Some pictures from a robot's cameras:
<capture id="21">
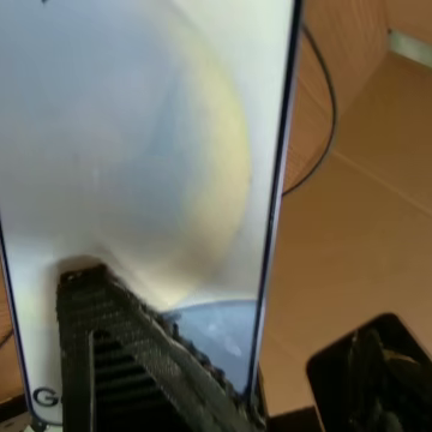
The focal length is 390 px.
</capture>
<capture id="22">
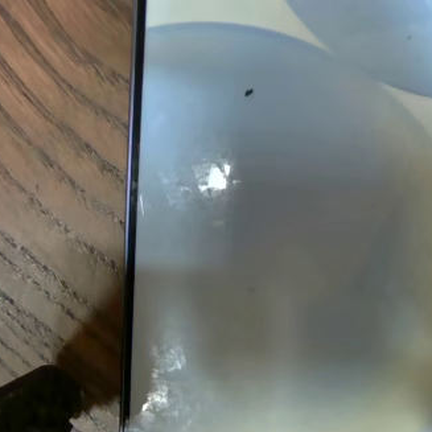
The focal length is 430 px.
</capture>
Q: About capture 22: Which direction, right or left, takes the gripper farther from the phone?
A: left
